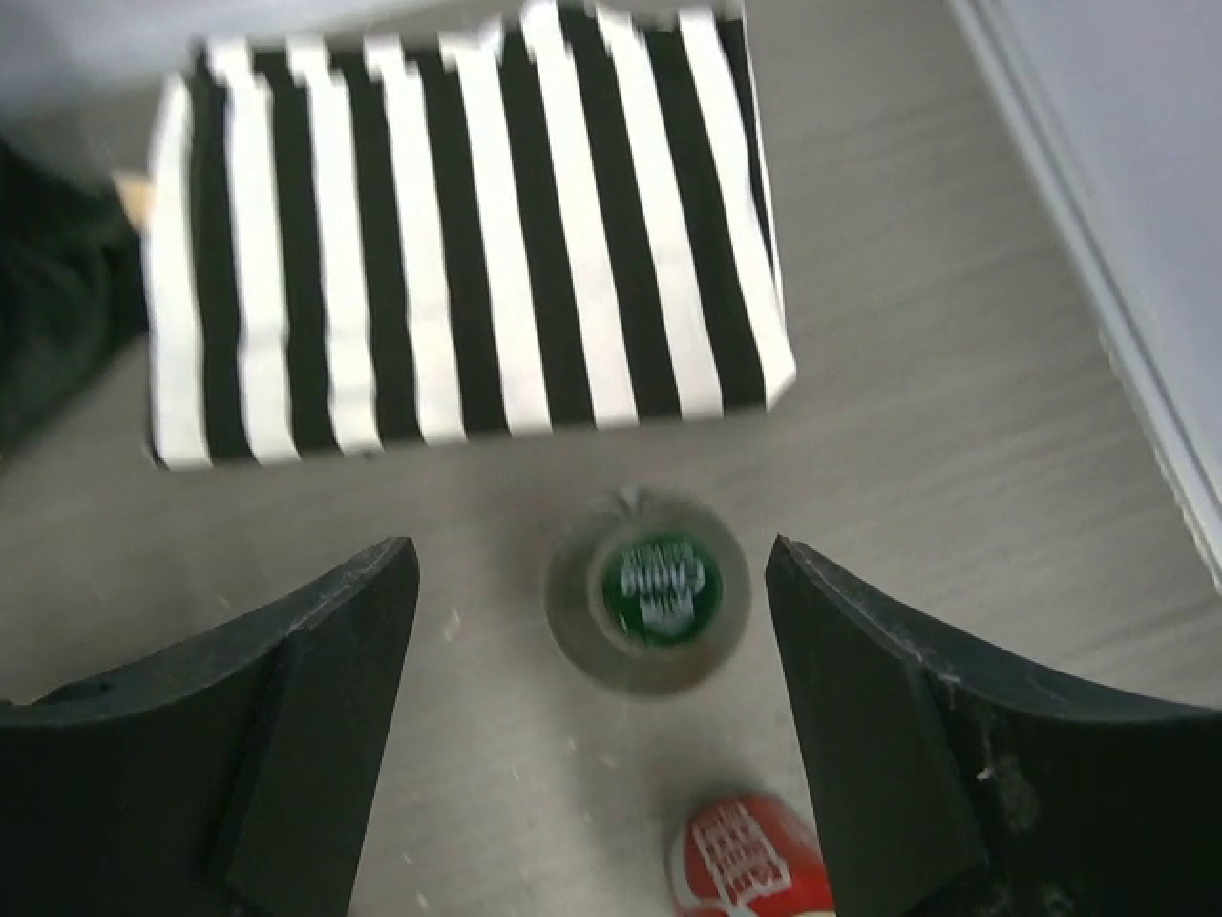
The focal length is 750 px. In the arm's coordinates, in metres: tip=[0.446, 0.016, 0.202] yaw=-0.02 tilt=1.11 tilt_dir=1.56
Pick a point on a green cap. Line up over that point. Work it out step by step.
Green cap: pixel (646, 589)
Spot straight below the gripper: (591, 567)
Offset right in the image: about 0.012 m
Offset up in the image: about -0.006 m
Image right, in the arm's axes = (cos(yaw), sin(yaw)) = (cos(-0.02), sin(-0.02)) = (1.000, -0.020)
Image up, in the arm's axes = (-sin(yaw), cos(yaw)) = (0.020, 1.000)
Move = offset right * image right + offset up * image up = 0.012 * (1.000, -0.020) + (-0.006) * (0.020, 1.000) = (0.012, -0.006) m
Goal = tip + move = (0.446, 0.016) + (0.012, -0.006) = (0.458, 0.010) m
Length of the move = sqrt(0.012^2 + (-0.006)^2) = 0.013 m
Lined up before moving (within 0.02 m)? 0.013 < 0.02, so yes
